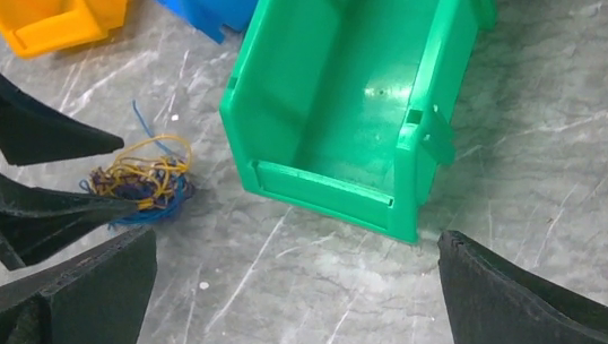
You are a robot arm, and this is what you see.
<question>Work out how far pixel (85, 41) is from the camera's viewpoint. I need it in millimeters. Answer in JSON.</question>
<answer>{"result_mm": 449}</answer>
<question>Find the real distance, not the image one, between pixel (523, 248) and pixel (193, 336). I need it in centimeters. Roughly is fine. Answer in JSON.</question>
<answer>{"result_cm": 23}</answer>
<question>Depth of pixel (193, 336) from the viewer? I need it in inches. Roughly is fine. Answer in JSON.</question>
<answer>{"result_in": 14}</answer>
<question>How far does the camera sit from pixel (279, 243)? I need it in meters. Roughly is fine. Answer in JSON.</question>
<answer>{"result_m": 0.34}</answer>
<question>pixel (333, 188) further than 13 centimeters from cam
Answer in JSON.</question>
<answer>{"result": true}</answer>
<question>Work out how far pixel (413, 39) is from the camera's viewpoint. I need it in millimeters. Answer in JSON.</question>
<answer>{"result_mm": 325}</answer>
